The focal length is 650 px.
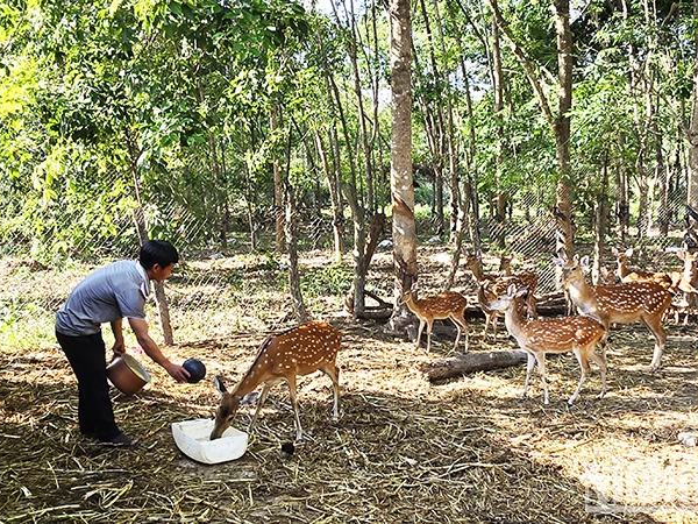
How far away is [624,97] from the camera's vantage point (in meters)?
11.3

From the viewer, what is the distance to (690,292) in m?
9.57

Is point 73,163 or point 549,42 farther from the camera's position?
point 549,42

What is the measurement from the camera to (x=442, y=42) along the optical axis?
13.1 metres

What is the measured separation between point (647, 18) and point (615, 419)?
9878mm

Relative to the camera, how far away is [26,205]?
770 centimetres

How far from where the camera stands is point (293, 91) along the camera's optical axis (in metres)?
8.10

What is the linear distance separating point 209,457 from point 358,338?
4.19 meters

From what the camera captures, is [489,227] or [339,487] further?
[489,227]

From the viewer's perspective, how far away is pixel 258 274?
1419cm

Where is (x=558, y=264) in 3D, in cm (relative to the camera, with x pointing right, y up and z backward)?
(254, -4, -798)

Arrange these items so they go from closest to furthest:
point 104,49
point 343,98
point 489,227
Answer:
1. point 104,49
2. point 489,227
3. point 343,98

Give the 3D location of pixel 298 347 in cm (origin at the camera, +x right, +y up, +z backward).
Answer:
(-43, -72, -544)

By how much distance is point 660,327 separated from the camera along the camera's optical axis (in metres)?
7.65

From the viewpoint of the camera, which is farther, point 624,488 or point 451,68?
point 451,68

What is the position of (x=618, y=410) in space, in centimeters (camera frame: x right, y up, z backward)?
(249, -138, -612)

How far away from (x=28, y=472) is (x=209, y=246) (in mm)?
14885

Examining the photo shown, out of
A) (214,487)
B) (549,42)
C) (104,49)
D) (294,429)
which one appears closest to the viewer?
(214,487)

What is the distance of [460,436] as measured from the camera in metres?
5.50

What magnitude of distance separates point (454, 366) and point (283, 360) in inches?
95.0

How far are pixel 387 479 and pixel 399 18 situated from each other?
5764mm

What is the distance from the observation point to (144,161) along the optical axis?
241 inches

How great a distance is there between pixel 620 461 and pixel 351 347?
3800mm
